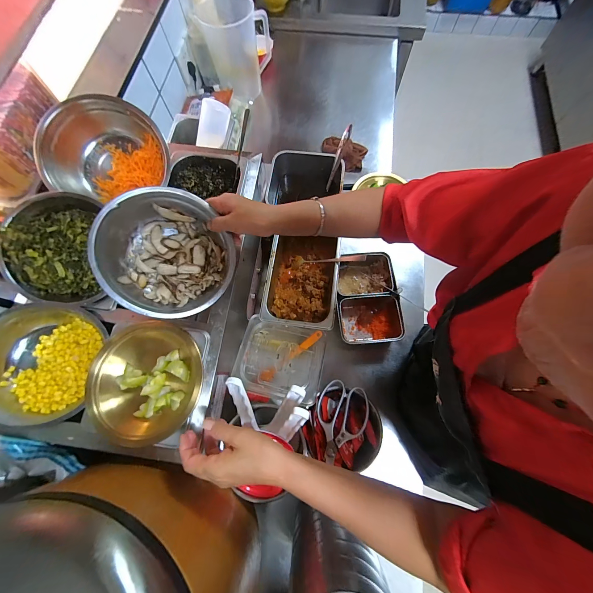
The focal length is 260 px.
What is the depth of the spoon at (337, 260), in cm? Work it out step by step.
Edges: (300, 260), (367, 258)
True size across the view ≈ 15.5 cm
Size in the image = sqrt((367 - 300)^2 + (260 - 258)^2) = 67 px
Distance = focal length * true size / size in the image = 260 * 15.5 / 67 = 60.1 cm
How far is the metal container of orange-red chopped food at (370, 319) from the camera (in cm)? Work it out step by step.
Edges: (338, 319), (403, 319)
True size across the view ≈ 15.5 cm
Size in the image = 403 - 338 = 65 px
Distance = focal length * true size / size in the image = 260 * 15.5 / 65 = 62.0 cm
